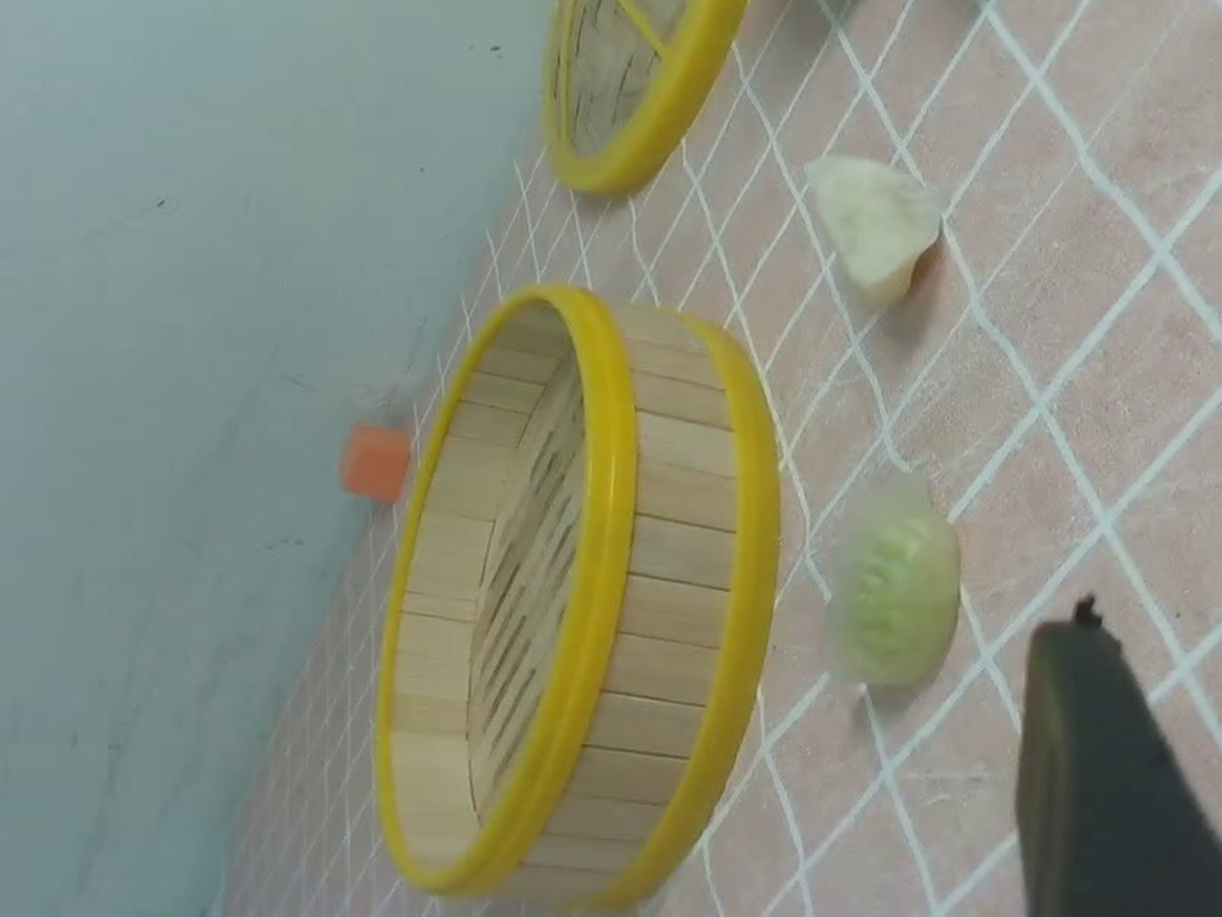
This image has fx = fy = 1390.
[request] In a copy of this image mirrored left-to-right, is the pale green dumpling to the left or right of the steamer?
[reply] left
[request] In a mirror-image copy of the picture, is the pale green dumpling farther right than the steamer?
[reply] no
